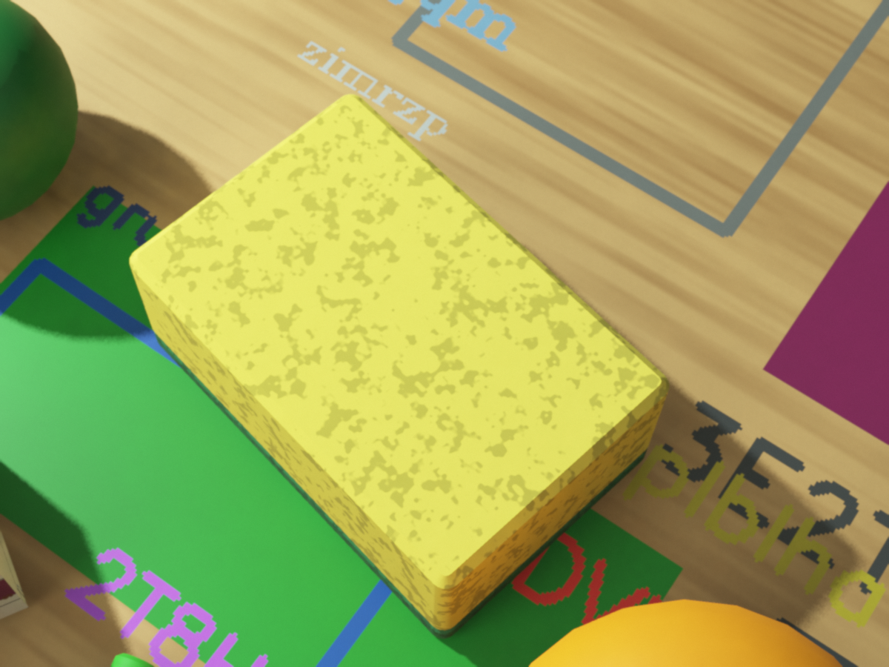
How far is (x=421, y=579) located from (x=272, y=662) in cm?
4.7

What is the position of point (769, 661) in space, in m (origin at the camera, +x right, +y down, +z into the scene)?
(0.056, 0.056, 0.258)

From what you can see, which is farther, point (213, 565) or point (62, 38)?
point (62, 38)

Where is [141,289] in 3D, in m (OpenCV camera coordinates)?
(-0.066, -0.010, 0.329)

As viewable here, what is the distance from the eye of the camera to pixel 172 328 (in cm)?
33.1

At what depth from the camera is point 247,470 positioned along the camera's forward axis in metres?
0.344

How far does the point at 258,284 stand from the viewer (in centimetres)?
32.0

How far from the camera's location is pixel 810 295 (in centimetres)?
36.6

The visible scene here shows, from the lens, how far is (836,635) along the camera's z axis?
1.080 ft

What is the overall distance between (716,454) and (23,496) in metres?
0.159

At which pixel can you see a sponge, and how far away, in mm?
(399, 359), 312 mm

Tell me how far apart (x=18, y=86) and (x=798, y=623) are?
0.686ft

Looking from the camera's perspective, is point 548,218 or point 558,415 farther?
point 548,218

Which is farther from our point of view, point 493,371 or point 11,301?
point 11,301

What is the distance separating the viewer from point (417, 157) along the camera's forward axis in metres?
0.334

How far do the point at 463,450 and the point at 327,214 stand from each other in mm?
62

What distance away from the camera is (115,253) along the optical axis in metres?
0.369

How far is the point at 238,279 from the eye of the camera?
320 millimetres
